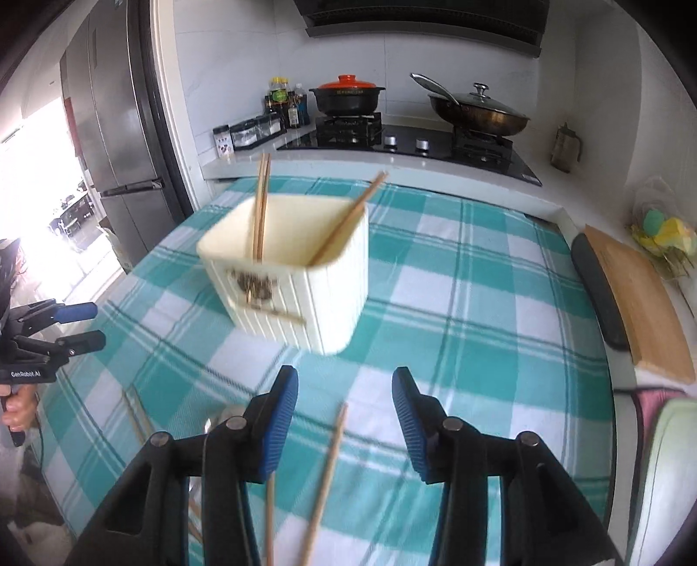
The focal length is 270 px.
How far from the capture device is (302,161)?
0.60m

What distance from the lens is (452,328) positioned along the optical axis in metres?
0.31

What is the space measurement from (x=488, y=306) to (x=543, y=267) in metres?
0.17

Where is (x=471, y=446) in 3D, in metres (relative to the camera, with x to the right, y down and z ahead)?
(0.038, 0.043, 0.064)

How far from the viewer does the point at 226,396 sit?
26.6 centimetres

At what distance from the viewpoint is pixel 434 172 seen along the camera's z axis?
20.44 inches

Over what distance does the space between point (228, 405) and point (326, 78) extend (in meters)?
1.22

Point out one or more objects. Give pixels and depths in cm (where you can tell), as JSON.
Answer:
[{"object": "cream ribbed utensil holder", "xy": [296, 279], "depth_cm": 21.6}, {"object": "fridge", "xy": [113, 122]}, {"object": "orange lid", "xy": [348, 82], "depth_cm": 63.1}, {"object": "wooden board", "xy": [636, 301]}, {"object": "lidded wok", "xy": [479, 111], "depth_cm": 49.4}]

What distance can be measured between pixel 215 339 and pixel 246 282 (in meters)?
0.13

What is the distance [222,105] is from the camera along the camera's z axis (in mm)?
678

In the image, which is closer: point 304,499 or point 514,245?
point 304,499

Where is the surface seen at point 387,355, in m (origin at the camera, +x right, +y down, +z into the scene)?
(0.049, 0.060, 0.294)

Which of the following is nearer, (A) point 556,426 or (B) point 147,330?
(A) point 556,426

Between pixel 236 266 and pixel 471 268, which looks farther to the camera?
pixel 471 268

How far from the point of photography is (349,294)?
0.849ft

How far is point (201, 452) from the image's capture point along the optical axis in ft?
0.22

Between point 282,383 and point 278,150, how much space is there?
784 mm

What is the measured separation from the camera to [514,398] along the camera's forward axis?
0.24 metres
